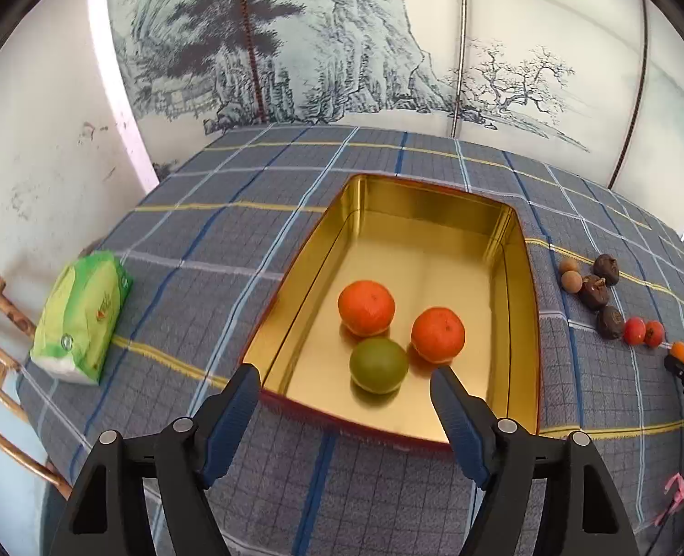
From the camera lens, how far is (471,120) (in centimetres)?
55.9

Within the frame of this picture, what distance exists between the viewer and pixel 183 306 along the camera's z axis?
0.777 feet

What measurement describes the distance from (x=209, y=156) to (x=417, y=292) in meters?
0.497

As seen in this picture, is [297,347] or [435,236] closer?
[297,347]

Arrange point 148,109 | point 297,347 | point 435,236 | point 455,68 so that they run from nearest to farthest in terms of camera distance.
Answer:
point 297,347, point 435,236, point 455,68, point 148,109

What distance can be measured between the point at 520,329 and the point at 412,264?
0.117m

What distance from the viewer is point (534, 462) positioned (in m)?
0.048

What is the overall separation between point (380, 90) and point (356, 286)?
0.584 meters

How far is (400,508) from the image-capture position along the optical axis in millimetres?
127

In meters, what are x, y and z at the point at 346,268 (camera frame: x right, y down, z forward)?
(0.004, -0.009, 0.259)

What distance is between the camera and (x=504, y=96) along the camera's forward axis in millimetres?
481

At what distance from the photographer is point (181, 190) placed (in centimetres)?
40.2

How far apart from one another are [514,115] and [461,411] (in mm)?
721

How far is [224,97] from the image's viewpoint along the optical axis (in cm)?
60.5

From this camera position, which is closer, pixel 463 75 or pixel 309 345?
pixel 309 345

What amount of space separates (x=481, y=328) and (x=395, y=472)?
133mm

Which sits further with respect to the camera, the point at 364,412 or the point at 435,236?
the point at 435,236

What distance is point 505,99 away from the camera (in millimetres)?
484

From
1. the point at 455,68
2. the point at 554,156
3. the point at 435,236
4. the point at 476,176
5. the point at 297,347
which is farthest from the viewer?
the point at 554,156

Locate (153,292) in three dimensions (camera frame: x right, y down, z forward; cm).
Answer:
(-20.1, 1.2, 25.2)

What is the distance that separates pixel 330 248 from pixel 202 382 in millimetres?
167

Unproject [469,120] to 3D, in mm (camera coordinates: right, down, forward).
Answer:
(310, -391, 561)

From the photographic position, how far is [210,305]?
9.31 inches
